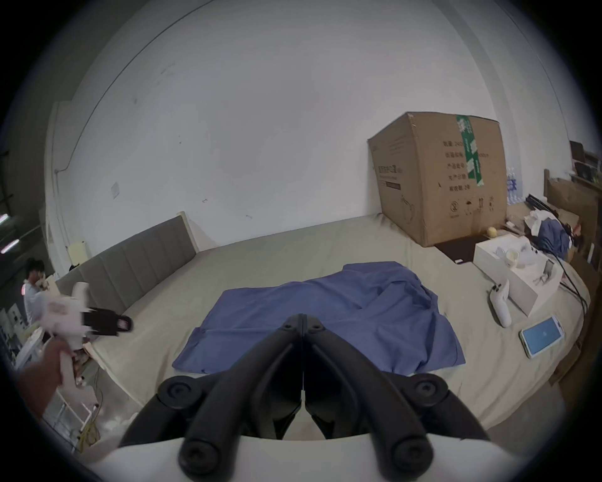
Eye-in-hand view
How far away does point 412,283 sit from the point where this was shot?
39.8 centimetres
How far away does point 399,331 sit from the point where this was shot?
29.5 centimetres
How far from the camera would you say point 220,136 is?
106.7 centimetres
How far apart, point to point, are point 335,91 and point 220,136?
85.9 centimetres
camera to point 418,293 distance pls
35.6 centimetres
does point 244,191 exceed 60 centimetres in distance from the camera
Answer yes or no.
yes
